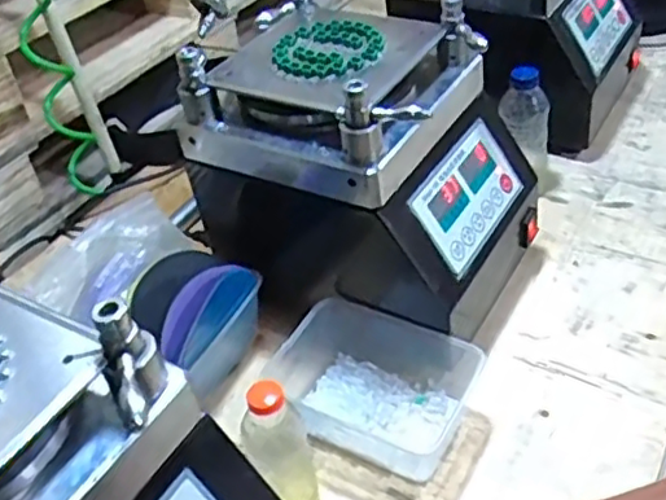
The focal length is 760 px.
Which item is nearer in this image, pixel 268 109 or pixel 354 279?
pixel 268 109

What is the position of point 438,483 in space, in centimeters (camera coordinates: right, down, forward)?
(9.1, 19.8, 65.2)

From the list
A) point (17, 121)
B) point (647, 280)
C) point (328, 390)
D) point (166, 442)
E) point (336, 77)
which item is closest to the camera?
point (166, 442)

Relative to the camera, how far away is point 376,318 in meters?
0.718

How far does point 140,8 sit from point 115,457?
3.200ft

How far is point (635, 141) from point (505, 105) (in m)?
0.248

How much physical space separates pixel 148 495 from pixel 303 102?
32.6cm

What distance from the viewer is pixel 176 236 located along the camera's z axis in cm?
77.0

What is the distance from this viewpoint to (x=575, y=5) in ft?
2.892

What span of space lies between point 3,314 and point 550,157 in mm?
688

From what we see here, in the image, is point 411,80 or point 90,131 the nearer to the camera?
point 411,80

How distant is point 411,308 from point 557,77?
36.1 cm

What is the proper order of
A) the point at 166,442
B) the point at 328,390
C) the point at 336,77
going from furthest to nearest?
the point at 328,390
the point at 336,77
the point at 166,442

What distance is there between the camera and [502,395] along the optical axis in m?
0.704

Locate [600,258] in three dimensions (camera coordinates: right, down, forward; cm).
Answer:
(29.9, 0.9, 83.2)

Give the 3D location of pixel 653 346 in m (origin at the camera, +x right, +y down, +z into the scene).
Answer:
(0.315, 0.095, 0.733)

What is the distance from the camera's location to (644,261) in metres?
0.820

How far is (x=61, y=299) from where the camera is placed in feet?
2.307

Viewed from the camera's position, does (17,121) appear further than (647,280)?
Yes

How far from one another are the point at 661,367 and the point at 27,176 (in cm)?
82.7

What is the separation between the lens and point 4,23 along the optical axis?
37.55 inches

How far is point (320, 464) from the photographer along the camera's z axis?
0.688 m

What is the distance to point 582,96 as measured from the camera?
88.6 centimetres
